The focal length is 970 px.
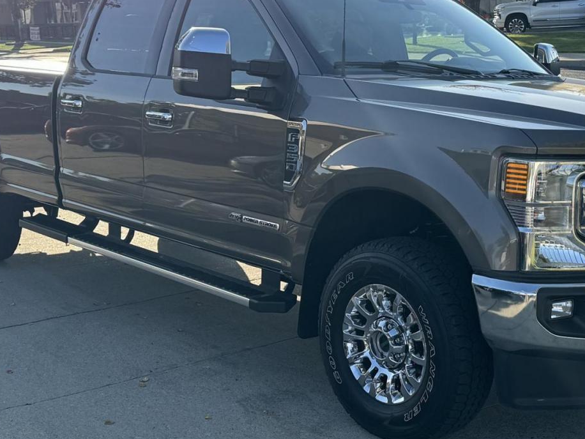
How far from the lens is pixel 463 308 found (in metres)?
3.81

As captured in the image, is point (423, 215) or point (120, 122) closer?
point (423, 215)

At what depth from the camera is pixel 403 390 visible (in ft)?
13.3

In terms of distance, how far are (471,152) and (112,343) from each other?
8.90ft

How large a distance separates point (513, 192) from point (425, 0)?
7.64 feet

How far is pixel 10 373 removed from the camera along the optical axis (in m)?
5.09

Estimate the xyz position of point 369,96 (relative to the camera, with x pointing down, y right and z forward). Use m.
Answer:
(-0.55, 0.34, 4.29)

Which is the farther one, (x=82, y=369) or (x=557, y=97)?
(x=82, y=369)

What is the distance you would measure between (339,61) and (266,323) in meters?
1.99

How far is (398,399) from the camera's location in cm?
408

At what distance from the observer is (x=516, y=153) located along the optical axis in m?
3.55

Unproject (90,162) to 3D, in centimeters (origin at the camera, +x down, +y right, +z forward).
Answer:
(-35, -124, 602)

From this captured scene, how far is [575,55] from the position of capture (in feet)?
87.4

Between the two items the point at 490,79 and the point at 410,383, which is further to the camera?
the point at 490,79

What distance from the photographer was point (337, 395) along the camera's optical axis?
4378 millimetres

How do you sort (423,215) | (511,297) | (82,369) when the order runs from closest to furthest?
(511,297) < (423,215) < (82,369)

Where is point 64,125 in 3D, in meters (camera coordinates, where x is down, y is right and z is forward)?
(-0.59, -1.43, 6.21)

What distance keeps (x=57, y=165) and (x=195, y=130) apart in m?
1.63

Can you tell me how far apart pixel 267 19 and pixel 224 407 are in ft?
6.34

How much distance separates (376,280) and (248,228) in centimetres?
102

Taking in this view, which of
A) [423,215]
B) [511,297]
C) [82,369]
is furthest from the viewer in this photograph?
[82,369]

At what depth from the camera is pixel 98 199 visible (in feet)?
19.8

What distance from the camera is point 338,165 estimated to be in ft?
14.0
